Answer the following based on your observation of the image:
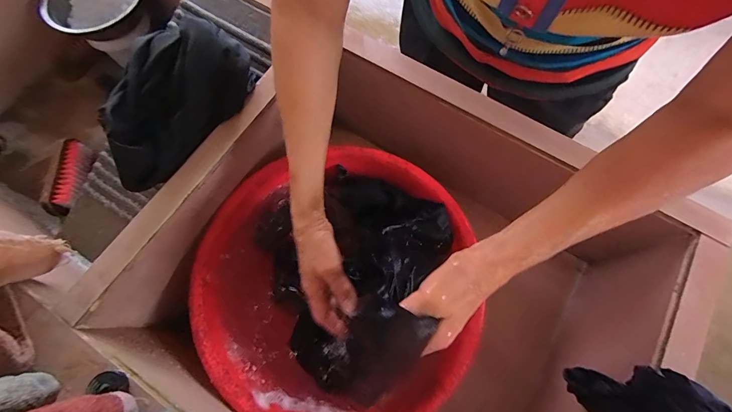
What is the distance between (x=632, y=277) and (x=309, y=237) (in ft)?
1.641

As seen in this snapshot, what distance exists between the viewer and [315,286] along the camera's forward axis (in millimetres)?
385

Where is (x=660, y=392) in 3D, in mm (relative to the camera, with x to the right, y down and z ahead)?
(259, 164, 301)

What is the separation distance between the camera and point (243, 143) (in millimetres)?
437

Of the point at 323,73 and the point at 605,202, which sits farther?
the point at 323,73

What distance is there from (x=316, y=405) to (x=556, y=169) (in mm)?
433

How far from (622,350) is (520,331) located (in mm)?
143

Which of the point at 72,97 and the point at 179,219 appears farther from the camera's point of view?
the point at 72,97

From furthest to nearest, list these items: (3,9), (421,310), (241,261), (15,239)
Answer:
1. (3,9)
2. (241,261)
3. (15,239)
4. (421,310)

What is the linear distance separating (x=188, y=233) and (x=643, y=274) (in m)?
0.653

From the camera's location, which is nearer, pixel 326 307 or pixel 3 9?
pixel 326 307

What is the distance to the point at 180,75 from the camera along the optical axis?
379 mm

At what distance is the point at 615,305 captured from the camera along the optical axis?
0.516 metres

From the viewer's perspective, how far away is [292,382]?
438 mm

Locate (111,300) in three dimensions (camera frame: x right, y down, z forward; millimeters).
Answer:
(-280, 104, 376)

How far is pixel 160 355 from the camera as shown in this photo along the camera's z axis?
41.3 cm

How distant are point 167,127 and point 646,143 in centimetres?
46.0

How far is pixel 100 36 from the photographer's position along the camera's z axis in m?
0.590

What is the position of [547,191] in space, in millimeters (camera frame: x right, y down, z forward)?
(243, -19, 458)

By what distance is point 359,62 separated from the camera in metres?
0.466

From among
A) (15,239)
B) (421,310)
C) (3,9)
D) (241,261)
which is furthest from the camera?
(3,9)

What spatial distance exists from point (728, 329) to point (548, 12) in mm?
1453

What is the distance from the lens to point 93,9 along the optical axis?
2.034ft
